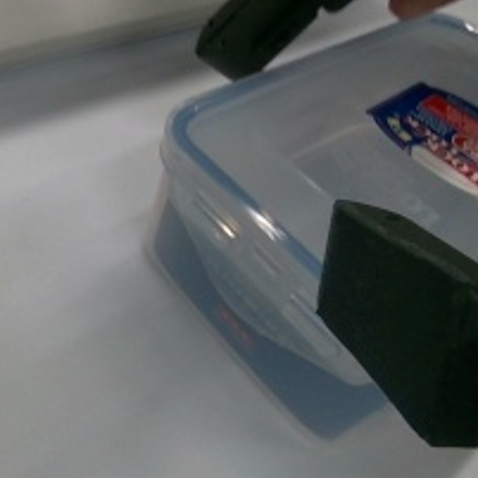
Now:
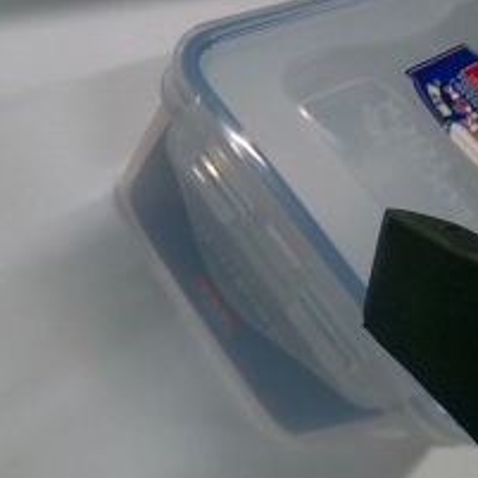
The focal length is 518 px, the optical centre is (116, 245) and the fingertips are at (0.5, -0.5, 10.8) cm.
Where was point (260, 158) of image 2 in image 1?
[242, 193]
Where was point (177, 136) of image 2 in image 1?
[176, 189]
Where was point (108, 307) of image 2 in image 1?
[146, 342]
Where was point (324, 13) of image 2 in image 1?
[292, 76]
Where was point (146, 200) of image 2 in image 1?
[167, 250]
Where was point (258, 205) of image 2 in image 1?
[245, 230]
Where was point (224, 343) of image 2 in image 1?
[250, 361]
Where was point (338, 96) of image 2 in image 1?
[308, 139]
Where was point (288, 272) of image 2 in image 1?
[277, 279]
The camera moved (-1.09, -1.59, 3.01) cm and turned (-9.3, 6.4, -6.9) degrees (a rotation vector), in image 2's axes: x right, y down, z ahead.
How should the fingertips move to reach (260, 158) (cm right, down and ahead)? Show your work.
In image 1: (242, 193)
Lens distortion: small
Corrected for the turn = (242, 193) rotated by (9.3, -6.4, 6.9) degrees = (195, 120)
Disparity in x = 195 − 260 = -65 px
Pixels from centre = 195 − 116 = 79 px
Depth = (focal length × move right − pixels from centre × move ahead) ÷ disparity = (518 × (-1.09) − 79 × 3.01) ÷ (-65) = (-564.62 − 237.79) ÷ (-65) = -802.41 ÷ (-65) = 12.3 cm
Right of the camera = (x − centre x) × depth ÷ focal length = (260 − 116) × 12.3 ÷ 518 = 3.4 cm
Down from the camera = (y − centre y) × depth ÷ focal length = (158 − 245) × 12.3 ÷ 518 = -2.1 cm
Offset = (right, down, depth) − fingertips = (3.4, -2.1, 12.3) − (0.5, -0.5, 10.8) = (2.9, -1.6, 1.5) cm
Would the fingertips close on that exact spot? no
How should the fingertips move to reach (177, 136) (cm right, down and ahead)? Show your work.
In image 1: (176, 189)
Lens distortion: small
Corrected for the turn = (176, 189) rotated by (9.3, -6.4, 6.9) degrees = (130, 107)
Disparity in x = 130 − 177 = -47 px
Pixels from centre = 130 − 116 = 14 px
Depth = (focal length × move right − pixels from centre × move ahead) ÷ disparity = (518 × (-1.09) − 14 × 3.01) ÷ (-47) = (-564.62 − 42.14) ÷ (-47) = -606.76 ÷ (-47) = 12.9 cm
Right of the camera = (x − centre x) × depth ÷ focal length = (177 − 116) × 12.9 ÷ 518 = 1.5 cm
Down from the camera = (y − centre y) × depth ÷ focal length = (136 − 245) × 12.9 ÷ 518 = -2.7 cm
Offset = (right, down, depth) − fingertips = (1.5, -2.7, 12.9) − (0.5, -0.5, 10.8) = (1.0, -2.2, 2.1) cm
Would the fingertips close on that exact spot? no
